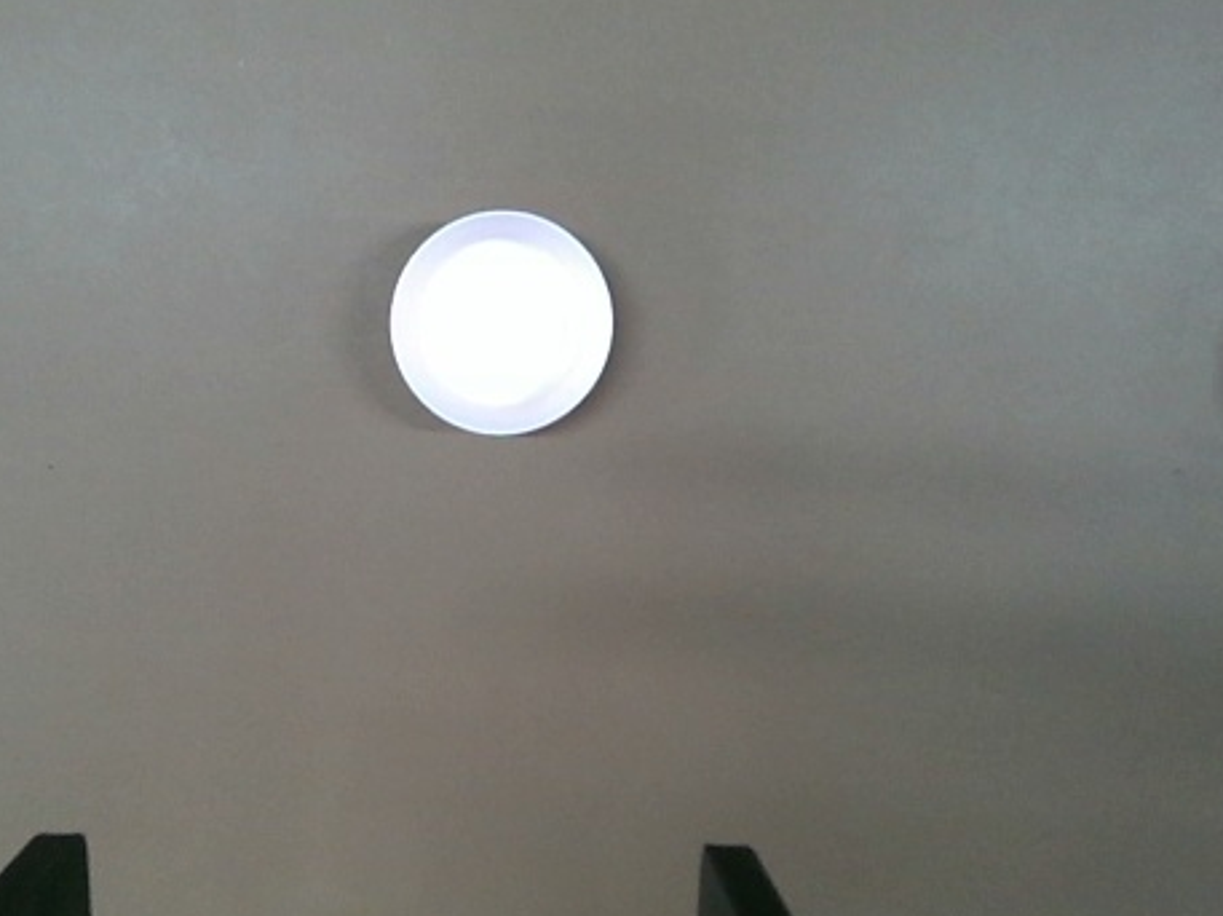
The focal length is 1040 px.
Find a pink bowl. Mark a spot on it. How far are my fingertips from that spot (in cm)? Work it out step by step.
Where the fingertips would meet: pixel (395, 904), depth ≈ 16.4 cm
Pink bowl: pixel (504, 322), depth ≈ 59.6 cm
Ahead = object depth − fingertip depth = 59.6 − 16.4 = 43.2 cm
Right of the fingertips ≈ 3.5 cm
Down from the fingertips ≈ -17.1 cm
Straight-line distance = √(ahead² + right² + down²) = √(43.2² + 3.5² + (-17.1)²) = 46.6 cm
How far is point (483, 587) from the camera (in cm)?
63.5
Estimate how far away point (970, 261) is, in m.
0.592
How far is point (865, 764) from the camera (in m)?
0.653
